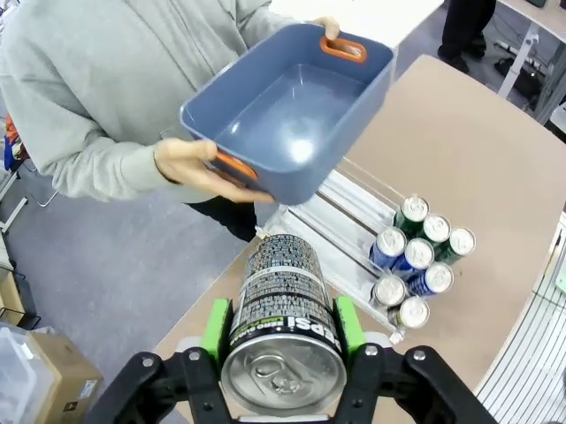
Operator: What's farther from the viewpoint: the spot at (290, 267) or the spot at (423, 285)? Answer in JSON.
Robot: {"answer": "spot at (423, 285)"}
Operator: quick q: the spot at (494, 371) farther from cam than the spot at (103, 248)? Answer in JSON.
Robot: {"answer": false}
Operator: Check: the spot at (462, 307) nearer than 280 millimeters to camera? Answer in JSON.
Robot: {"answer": false}
